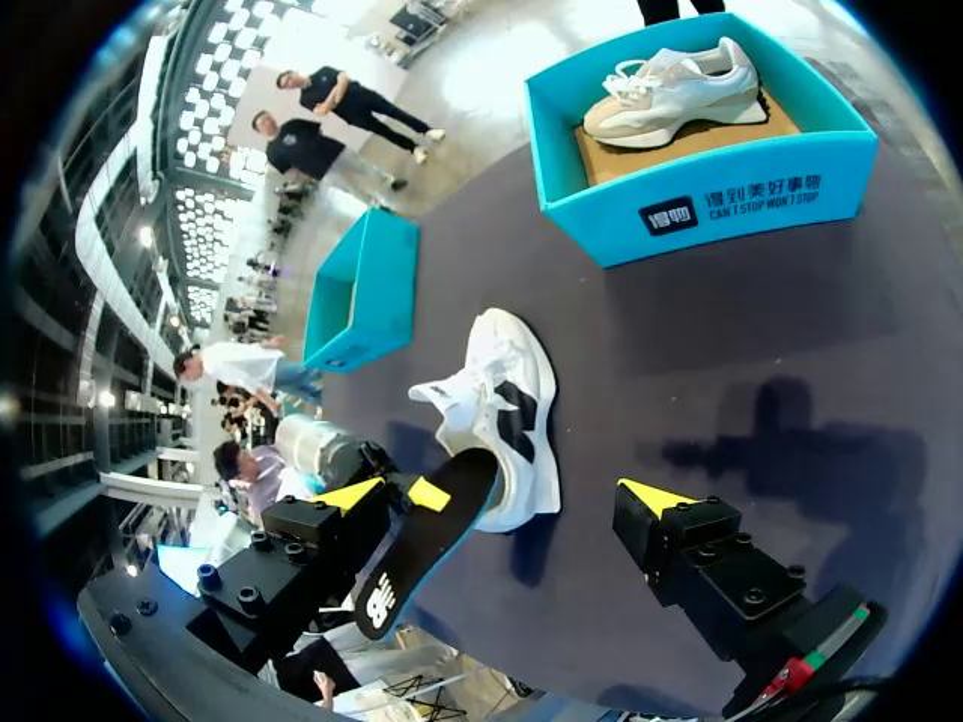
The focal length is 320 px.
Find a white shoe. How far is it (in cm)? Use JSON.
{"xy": [492, 405], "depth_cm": 34.8}
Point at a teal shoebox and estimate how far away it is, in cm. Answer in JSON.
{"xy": [617, 221], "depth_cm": 27.6}
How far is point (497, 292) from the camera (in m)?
0.490
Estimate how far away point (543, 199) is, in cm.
26.9
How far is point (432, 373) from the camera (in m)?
0.570
